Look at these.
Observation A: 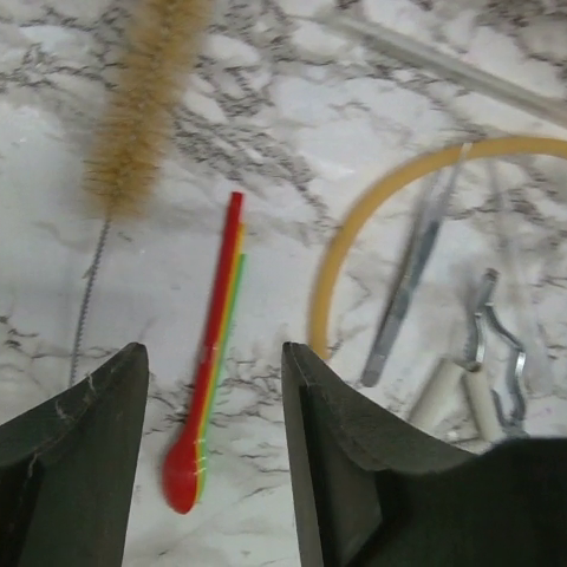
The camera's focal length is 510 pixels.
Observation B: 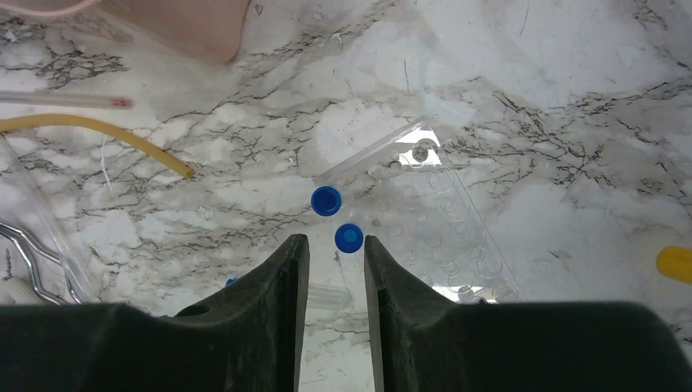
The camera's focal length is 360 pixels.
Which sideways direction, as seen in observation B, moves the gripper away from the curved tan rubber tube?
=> Right
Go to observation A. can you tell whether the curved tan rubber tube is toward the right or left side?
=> Right
